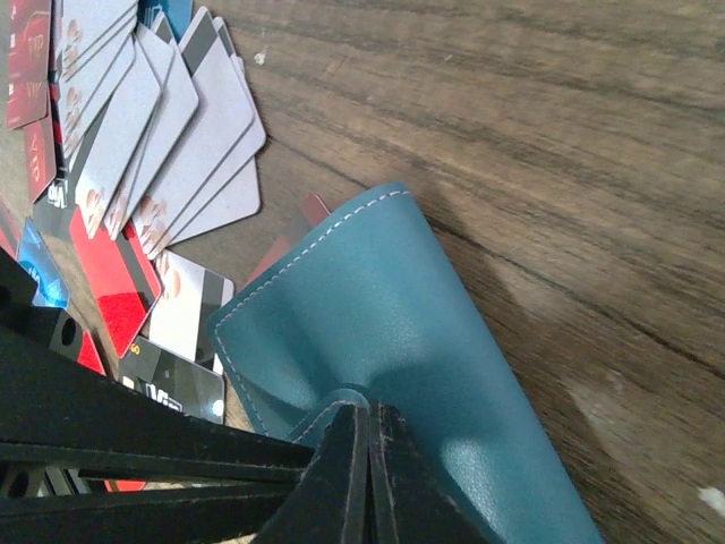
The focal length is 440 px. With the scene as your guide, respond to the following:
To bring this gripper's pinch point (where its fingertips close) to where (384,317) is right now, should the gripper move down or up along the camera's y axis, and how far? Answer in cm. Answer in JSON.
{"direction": "up", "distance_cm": 2.5}

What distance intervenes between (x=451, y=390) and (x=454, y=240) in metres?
0.035

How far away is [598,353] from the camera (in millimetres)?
84

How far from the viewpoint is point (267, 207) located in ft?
0.465

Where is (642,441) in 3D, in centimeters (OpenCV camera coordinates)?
(5.2, 3.1, 8.0)

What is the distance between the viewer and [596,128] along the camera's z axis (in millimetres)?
83

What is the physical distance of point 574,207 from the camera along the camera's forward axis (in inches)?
3.38

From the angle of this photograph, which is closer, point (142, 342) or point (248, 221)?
point (248, 221)

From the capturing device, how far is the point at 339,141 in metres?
0.122

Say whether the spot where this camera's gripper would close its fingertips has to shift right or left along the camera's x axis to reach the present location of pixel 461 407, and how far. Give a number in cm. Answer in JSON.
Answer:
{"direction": "right", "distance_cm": 1.8}

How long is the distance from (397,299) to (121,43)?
0.182 m

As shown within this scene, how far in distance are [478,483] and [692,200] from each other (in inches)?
2.47

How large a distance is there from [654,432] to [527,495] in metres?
0.026

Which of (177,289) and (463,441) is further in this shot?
(177,289)

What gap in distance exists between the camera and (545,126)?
8.9 centimetres

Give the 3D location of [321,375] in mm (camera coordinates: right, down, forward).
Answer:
(-9, 24, 104)

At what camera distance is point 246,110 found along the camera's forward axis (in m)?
0.144

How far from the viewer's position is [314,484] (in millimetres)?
61

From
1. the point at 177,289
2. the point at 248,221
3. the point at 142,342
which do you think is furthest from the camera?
the point at 142,342

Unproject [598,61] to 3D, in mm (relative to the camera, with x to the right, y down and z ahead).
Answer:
(45, -40, 82)

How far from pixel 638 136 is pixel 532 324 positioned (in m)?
0.040

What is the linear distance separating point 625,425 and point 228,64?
0.502ft

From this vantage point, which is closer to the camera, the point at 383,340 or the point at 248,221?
the point at 383,340

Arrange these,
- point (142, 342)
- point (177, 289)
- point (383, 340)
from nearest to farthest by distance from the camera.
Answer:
point (383, 340)
point (177, 289)
point (142, 342)

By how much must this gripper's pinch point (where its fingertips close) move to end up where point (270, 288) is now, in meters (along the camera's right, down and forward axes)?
(-0.024, -0.030, 0.015)

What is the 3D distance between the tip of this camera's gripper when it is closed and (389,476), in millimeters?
31

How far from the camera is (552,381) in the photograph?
0.295 ft
